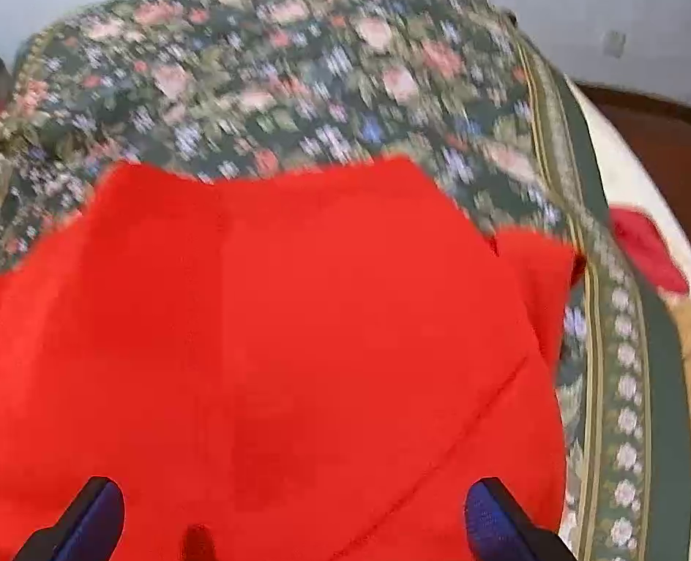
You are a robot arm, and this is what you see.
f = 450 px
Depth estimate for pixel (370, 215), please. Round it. 24cm
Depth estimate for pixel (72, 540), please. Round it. 7cm
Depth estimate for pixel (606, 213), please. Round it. 33cm
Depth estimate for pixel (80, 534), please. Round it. 7cm
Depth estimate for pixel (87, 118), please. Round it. 46cm
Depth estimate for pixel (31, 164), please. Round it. 46cm
